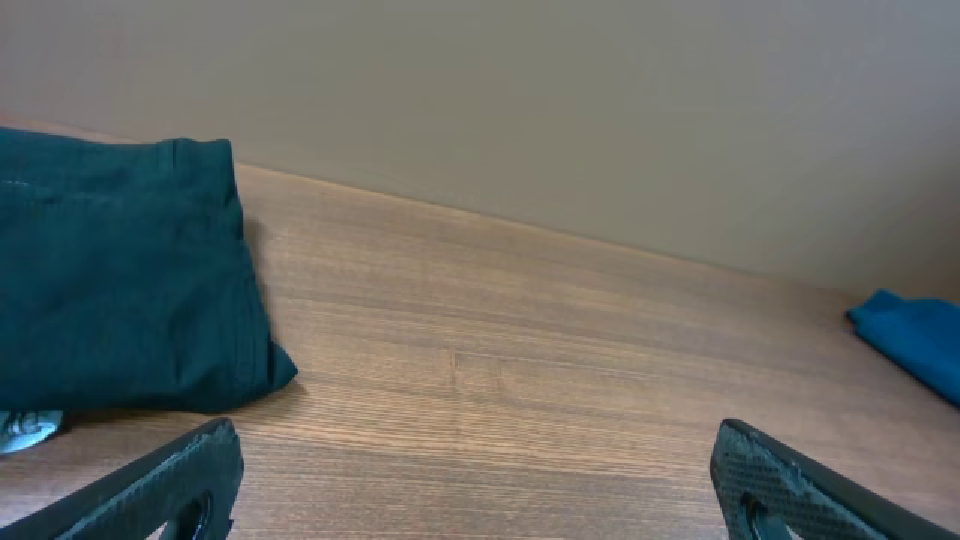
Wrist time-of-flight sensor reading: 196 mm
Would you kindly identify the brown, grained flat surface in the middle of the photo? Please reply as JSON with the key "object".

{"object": "wooden tabletop"}

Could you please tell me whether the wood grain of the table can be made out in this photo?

Yes, it's clearly visible

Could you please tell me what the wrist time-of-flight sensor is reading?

196 mm

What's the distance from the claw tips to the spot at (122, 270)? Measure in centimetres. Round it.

roughly 27 centimetres

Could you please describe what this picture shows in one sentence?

A two-fingered gripper is over a wooden table with dark teal fabric on the left and a piece of blue fabric on the right, against a plain wall.

